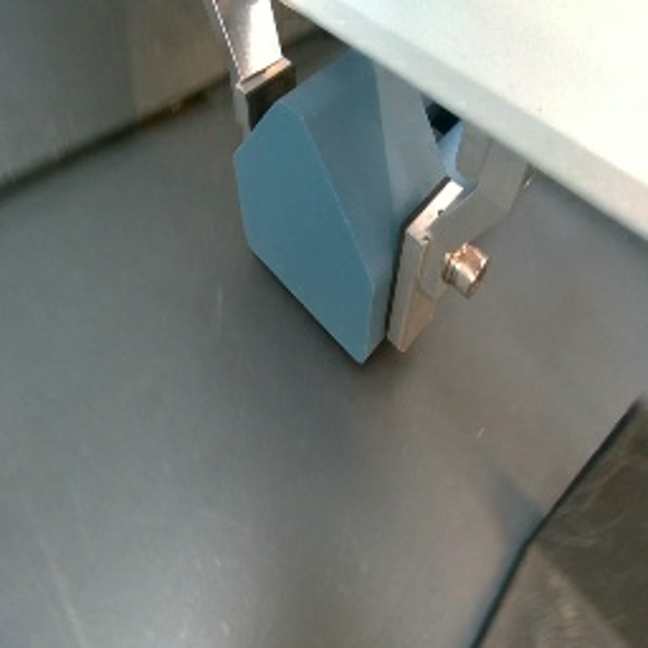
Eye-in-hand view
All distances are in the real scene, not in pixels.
distance from pixel column 512, row 327 to pixel column 535, row 287 = 2.3cm
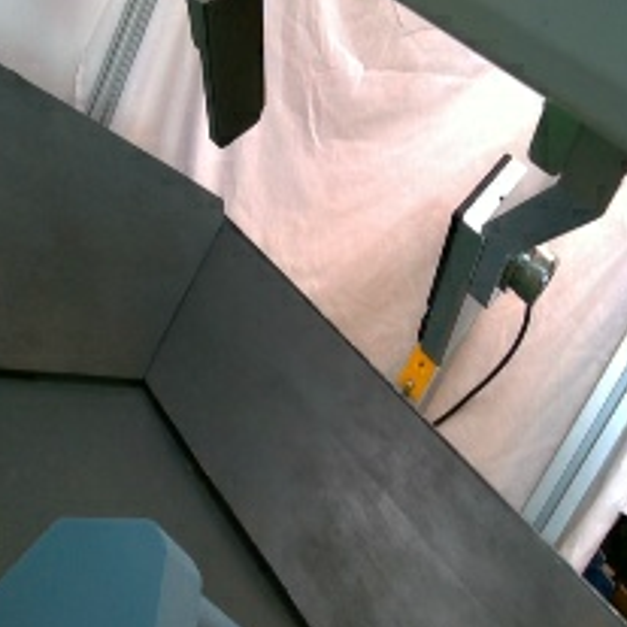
distance from pixel column 364, row 186 to pixel column 304, row 543 = 40.7cm
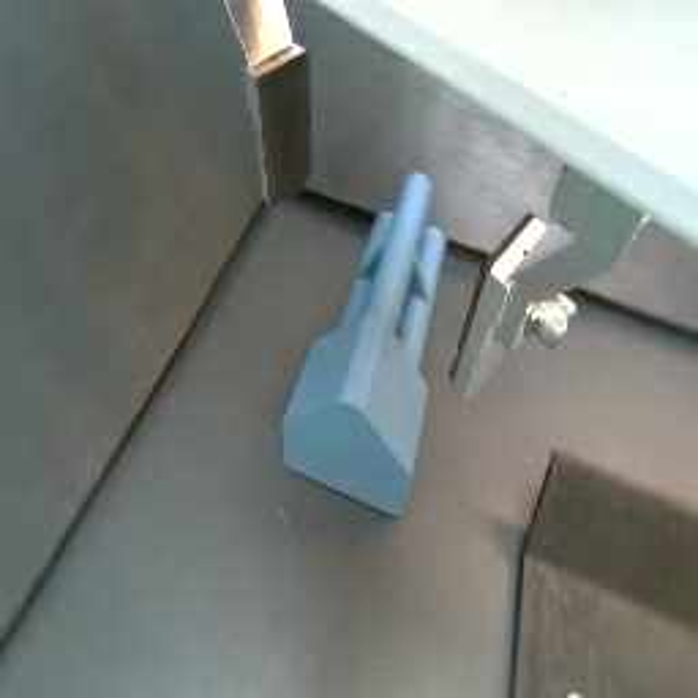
distance from pixel column 451, row 418 to pixel column 115, row 383 = 18.3cm
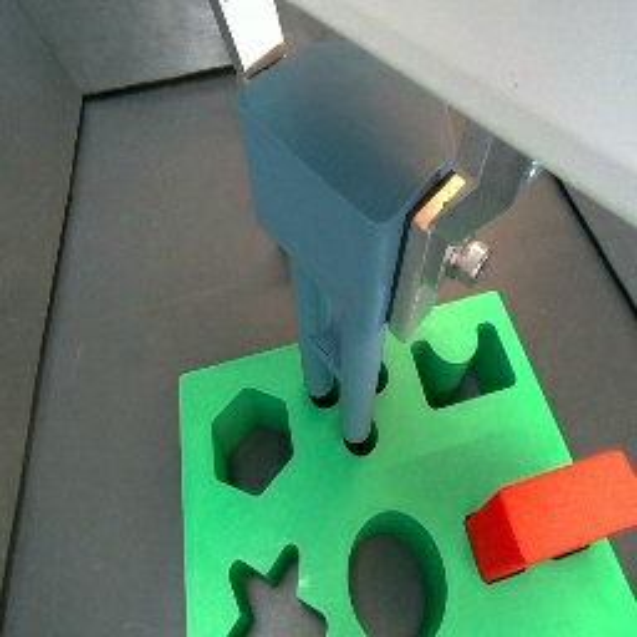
distance from pixel column 359, row 175 to pixel column 312, row 222 = 2.2cm
